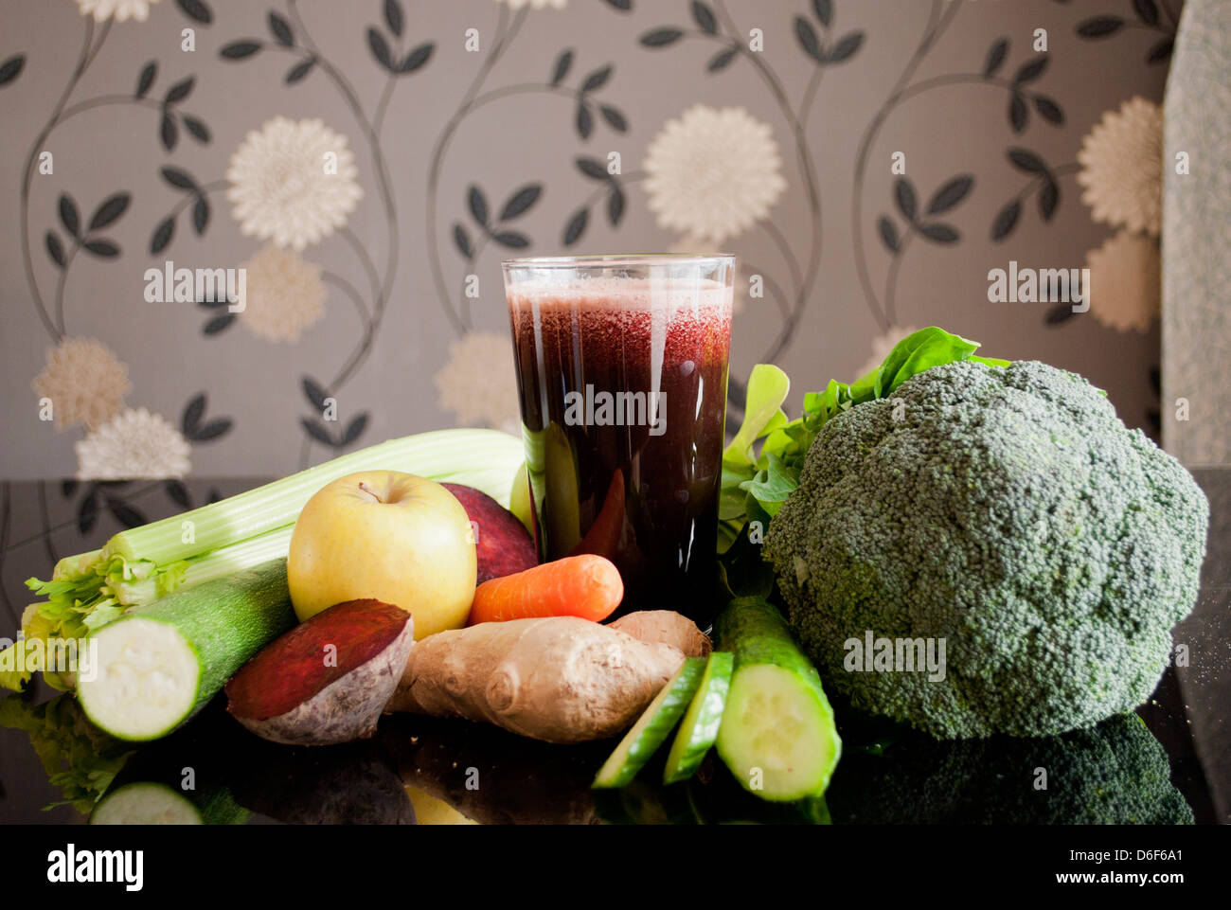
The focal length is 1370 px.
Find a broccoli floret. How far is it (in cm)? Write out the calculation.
Pixel: (993, 550)
Opposite edges: (772, 525), (1197, 577)
Size in the image = √((1197 - 772)² + (577 - 525)²) = 428 px
True size ≈ 14.8 cm
Depth = focal length × true size / size in the image = 1370 × 14.8 / 428 = 47.4 cm
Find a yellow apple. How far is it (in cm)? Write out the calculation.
Pixel: (385, 549)
Opposite edges: (292, 535), (474, 564)
Size in the image = √((474 - 292)² + (564 - 535)²) = 184 px
True size ≈ 7.2 cm
Depth = focal length × true size / size in the image = 1370 × 7.2 / 184 = 53.6 cm
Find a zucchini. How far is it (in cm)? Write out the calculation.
Pixel: (181, 651)
Opposite edges: (87, 714), (284, 579)
Size in the image = √((284 - 87)² + (714 - 579)²) = 239 px
True size ≈ 8.3 cm
Depth = focal length × true size / size in the image = 1370 × 8.3 / 239 = 47.6 cm
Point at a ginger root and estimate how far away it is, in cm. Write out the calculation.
Pixel: (538, 677)
Opposite edges: (402, 677), (671, 675)
Size in the image = √((671 - 402)² + (677 - 675)²) = 269 px
True size ≈ 9.1 cm
Depth = focal length × true size / size in the image = 1370 × 9.1 / 269 = 46.3 cm
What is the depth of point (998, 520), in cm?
46.4
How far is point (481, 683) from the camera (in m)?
0.474
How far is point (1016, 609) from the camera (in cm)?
46.0
